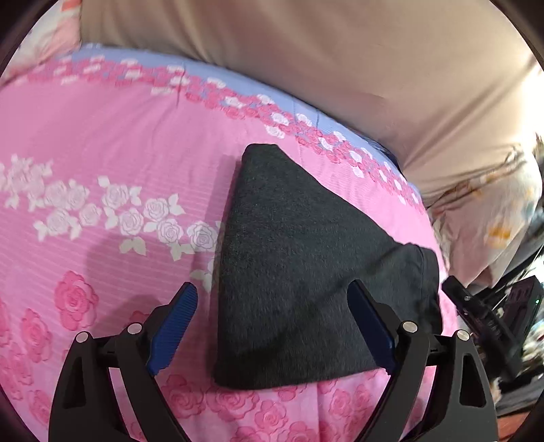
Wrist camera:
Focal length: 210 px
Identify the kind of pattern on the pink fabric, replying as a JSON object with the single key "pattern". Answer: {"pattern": "floral"}
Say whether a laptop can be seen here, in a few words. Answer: No, no laptop visible.
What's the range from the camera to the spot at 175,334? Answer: 7.9cm
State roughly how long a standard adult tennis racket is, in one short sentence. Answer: A standard adult tennis racket is about 27 inches (69 cm) long.
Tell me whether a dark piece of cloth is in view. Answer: Yes, a dark piece of cloth is in view.
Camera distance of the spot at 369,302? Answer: 9.2cm
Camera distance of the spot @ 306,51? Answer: 27.7cm
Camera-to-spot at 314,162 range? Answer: 30.8cm
